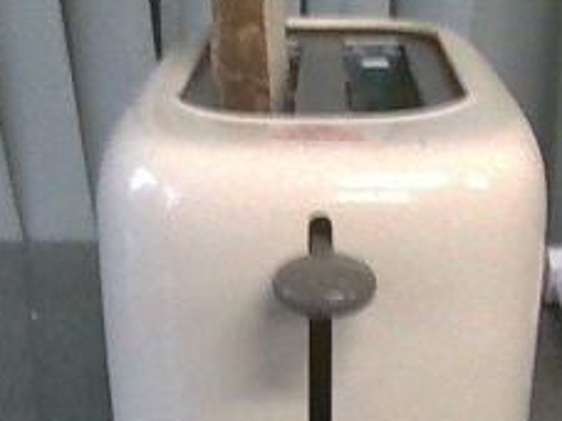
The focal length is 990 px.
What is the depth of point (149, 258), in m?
0.256
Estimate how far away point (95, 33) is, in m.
0.576
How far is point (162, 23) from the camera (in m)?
0.575
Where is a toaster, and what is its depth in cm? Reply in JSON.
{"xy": [325, 263], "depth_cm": 23.0}
